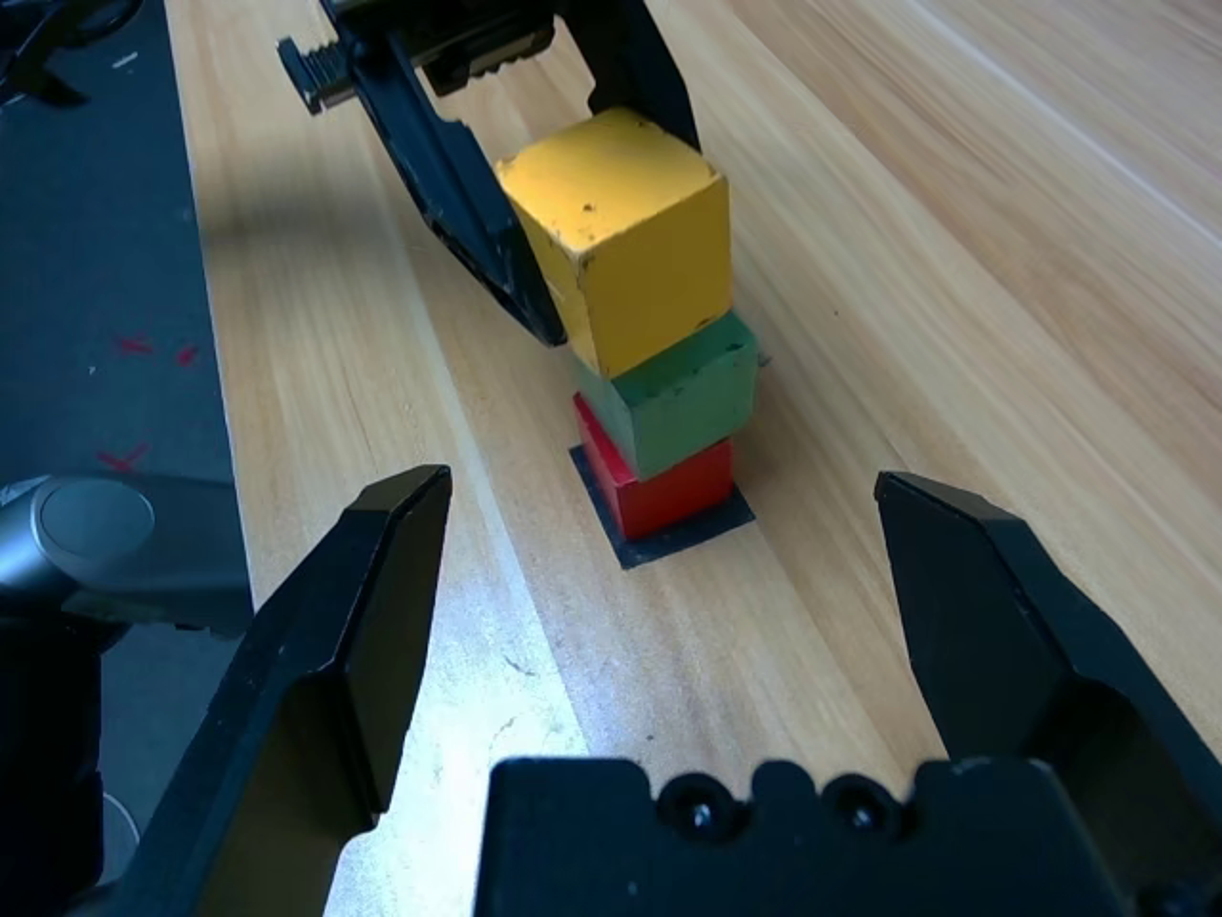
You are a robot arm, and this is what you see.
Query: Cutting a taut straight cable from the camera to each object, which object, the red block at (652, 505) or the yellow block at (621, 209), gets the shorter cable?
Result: the yellow block
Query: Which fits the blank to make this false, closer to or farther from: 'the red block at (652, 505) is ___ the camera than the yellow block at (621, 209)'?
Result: closer to
